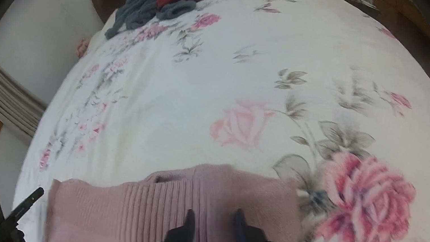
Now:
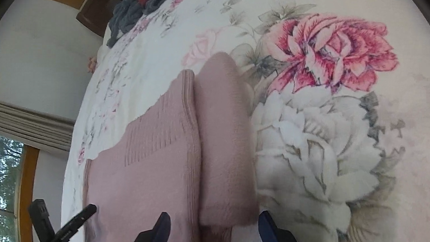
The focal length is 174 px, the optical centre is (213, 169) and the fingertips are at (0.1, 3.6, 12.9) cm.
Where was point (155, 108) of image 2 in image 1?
[173, 193]
